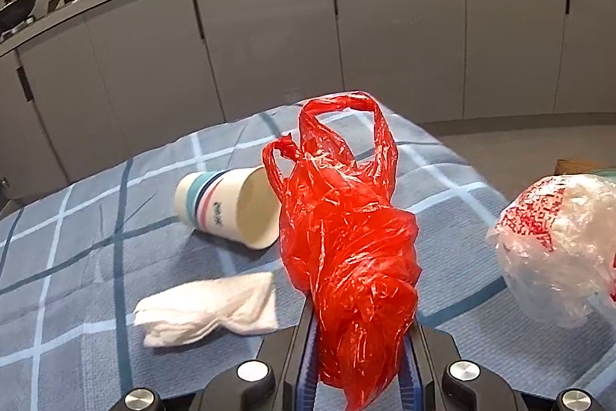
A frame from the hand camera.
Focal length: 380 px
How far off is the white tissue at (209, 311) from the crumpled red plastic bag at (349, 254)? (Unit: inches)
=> 6.7 in.
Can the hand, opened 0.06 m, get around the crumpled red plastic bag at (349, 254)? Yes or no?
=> Yes.
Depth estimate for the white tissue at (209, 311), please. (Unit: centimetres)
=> 23.8 cm.
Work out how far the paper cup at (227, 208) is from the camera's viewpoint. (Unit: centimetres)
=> 27.5 cm.
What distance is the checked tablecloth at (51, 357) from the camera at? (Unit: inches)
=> 8.7 in.
